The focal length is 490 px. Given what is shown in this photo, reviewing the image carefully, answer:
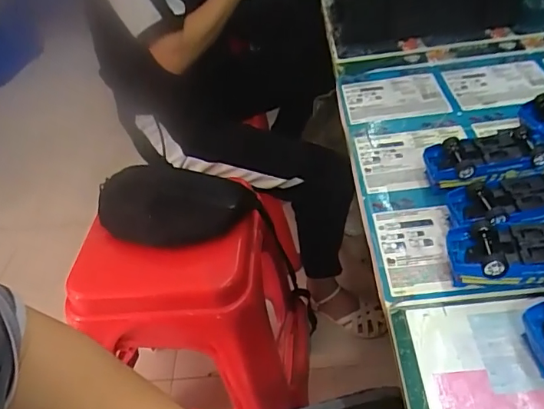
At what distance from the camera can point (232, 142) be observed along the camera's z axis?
3.906ft

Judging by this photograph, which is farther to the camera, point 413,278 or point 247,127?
point 247,127

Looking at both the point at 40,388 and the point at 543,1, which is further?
the point at 543,1

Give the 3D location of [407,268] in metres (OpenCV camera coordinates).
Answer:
(0.128, 0.061, 0.456)

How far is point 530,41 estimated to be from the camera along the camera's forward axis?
837 mm

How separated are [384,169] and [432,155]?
60 millimetres

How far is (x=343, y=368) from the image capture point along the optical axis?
3.917 ft

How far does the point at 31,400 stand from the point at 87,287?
412 mm

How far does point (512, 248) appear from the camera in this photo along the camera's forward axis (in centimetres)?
41.5

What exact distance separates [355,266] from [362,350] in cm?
24.9

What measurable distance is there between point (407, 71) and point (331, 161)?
1.097 ft

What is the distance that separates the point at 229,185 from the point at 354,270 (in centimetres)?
65.0

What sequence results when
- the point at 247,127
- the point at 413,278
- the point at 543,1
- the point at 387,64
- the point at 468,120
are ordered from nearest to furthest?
the point at 413,278, the point at 468,120, the point at 387,64, the point at 543,1, the point at 247,127

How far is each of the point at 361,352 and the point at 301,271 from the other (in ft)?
0.99

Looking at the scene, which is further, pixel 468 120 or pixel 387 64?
pixel 387 64

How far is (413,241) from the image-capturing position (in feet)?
1.57

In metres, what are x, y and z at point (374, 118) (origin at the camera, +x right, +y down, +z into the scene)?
(0.143, -0.120, 0.677)

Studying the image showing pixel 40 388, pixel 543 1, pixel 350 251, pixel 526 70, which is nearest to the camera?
pixel 40 388

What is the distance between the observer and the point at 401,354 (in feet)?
1.27

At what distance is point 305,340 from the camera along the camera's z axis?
1111 mm

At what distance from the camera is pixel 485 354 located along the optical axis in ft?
1.24

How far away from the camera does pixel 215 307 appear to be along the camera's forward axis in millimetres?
755

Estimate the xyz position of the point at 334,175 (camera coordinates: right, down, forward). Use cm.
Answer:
(14.4, -6.6, 110.9)
